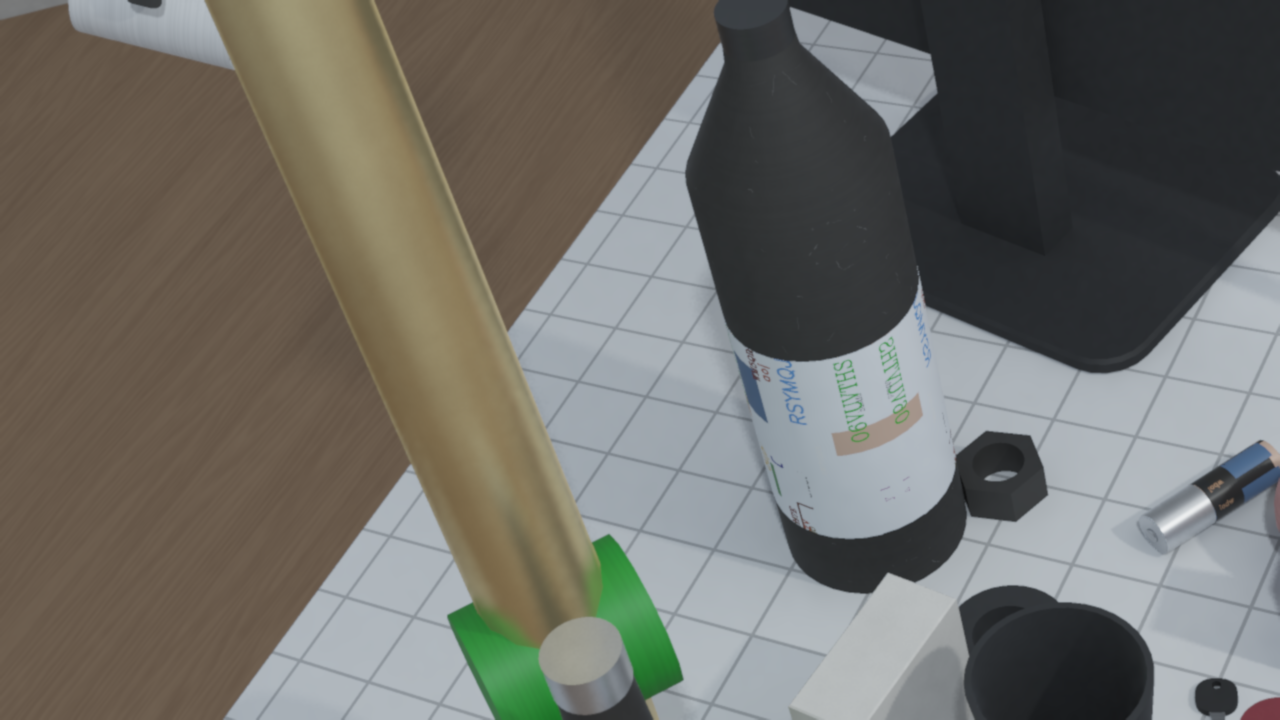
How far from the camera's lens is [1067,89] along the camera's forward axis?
1.187 metres

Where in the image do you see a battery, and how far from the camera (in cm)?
(1211, 497), 108.9 cm

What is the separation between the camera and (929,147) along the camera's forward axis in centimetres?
132.9

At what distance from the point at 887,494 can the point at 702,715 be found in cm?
13.3

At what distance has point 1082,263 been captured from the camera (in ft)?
4.046

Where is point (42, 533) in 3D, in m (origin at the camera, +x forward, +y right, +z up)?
(2.540, -0.639, -0.186)

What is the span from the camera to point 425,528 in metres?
1.219

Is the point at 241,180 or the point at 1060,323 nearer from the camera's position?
the point at 1060,323

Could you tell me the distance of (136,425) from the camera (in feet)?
8.634

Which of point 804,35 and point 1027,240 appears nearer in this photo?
point 1027,240

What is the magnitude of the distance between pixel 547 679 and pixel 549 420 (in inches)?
17.22

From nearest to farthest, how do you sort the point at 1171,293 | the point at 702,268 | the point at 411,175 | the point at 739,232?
1. the point at 411,175
2. the point at 739,232
3. the point at 1171,293
4. the point at 702,268

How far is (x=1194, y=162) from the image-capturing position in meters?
1.269

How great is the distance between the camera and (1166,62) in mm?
1124

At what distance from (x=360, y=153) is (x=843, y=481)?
1.187 ft

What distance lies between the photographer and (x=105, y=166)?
118.40 inches

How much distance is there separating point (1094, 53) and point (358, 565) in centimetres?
44.8

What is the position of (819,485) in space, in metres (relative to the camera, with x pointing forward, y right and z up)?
(1.073, 0.081, -0.057)

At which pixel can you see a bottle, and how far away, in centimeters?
(824, 308), 99.5 centimeters
